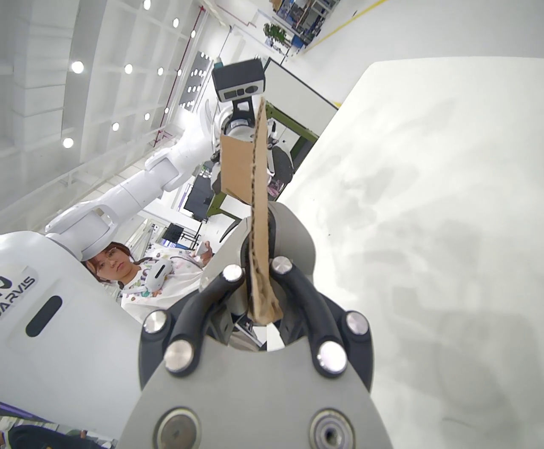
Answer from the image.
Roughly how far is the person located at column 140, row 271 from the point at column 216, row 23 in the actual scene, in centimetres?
Approx. 709.8 cm
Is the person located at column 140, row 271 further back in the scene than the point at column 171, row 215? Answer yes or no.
No
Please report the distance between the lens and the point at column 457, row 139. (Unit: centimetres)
Approx. 23.6 cm
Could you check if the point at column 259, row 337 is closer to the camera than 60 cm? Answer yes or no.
No
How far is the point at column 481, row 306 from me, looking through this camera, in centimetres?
Approx. 15.8 cm
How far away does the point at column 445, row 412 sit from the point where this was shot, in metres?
Approx. 0.145 m
